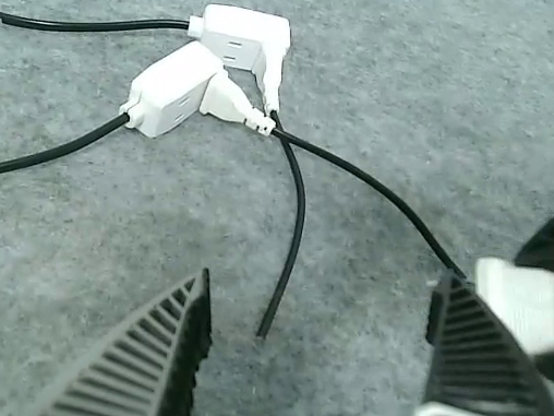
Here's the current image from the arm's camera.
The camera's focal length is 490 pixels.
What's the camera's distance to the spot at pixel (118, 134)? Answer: 23.0 cm.
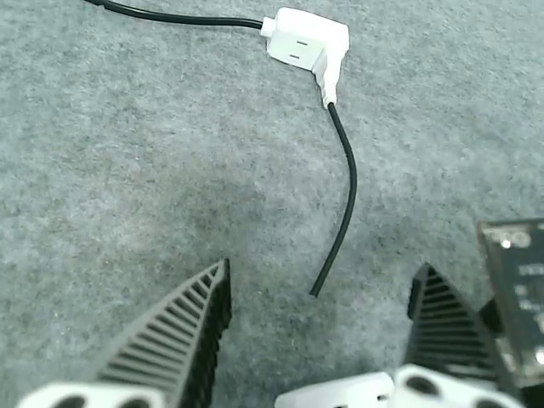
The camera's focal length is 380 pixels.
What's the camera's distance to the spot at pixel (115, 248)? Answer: 16.4 cm.
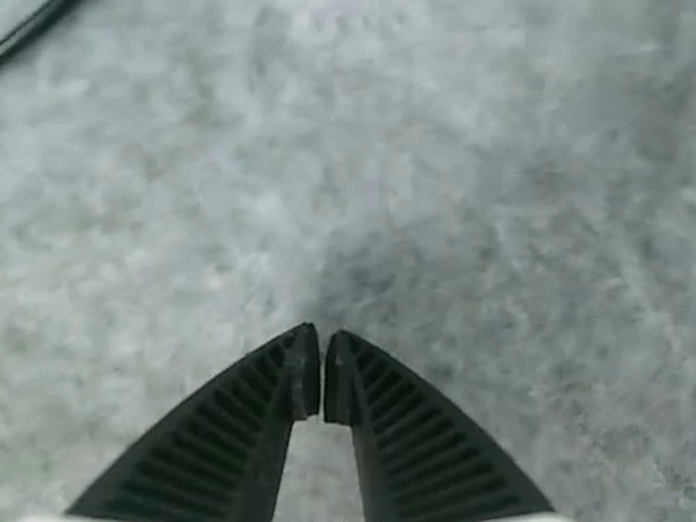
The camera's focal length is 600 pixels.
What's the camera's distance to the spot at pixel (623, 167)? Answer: 12.1 cm.
